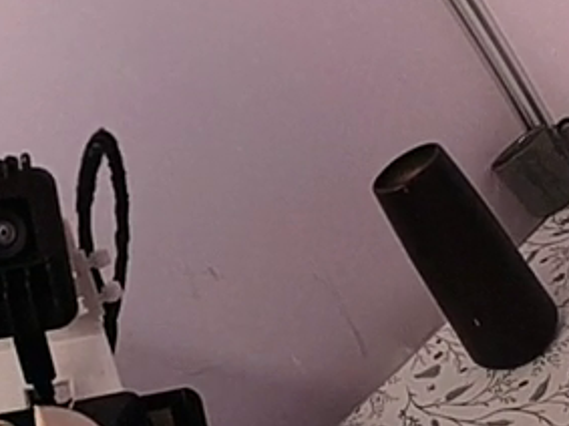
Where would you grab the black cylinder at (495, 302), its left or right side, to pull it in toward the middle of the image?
left
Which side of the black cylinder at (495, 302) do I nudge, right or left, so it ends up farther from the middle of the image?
left
